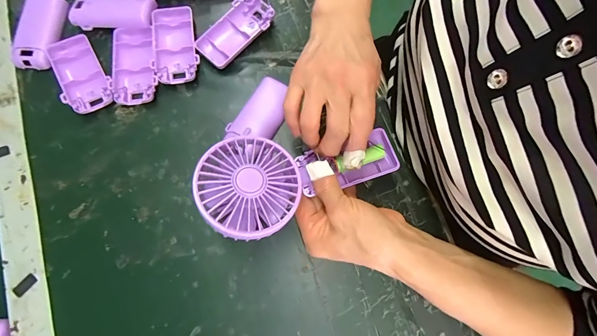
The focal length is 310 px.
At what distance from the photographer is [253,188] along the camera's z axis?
24.4 cm

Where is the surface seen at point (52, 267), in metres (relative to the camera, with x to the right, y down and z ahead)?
(-0.245, 0.099, 0.304)

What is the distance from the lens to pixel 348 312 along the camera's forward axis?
0.968 feet

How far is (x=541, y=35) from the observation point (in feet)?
0.576

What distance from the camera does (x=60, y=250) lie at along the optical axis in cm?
30.8

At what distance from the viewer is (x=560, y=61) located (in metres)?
0.169

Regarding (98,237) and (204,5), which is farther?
(204,5)

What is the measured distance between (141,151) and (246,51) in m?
0.161

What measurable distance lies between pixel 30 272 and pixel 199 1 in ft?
1.137

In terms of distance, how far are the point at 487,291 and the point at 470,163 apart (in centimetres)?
10.2

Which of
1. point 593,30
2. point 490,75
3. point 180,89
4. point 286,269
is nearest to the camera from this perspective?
point 593,30

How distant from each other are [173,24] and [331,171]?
0.866 ft

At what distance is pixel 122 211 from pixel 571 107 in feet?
1.222

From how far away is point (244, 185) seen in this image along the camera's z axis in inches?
9.59

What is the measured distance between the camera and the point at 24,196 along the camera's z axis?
32.0 centimetres

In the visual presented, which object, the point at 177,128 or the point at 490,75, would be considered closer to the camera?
the point at 490,75

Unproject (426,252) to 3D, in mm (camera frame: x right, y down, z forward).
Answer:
(99, 65, 235)

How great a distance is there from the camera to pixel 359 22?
26.7cm

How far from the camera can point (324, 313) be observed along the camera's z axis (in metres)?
0.295

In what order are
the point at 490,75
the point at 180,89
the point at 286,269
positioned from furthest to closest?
the point at 180,89 → the point at 286,269 → the point at 490,75

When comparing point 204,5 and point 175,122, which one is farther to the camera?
point 204,5

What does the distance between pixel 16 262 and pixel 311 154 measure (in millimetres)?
316

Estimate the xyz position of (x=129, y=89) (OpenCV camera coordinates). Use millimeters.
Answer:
(-190, -88, 342)
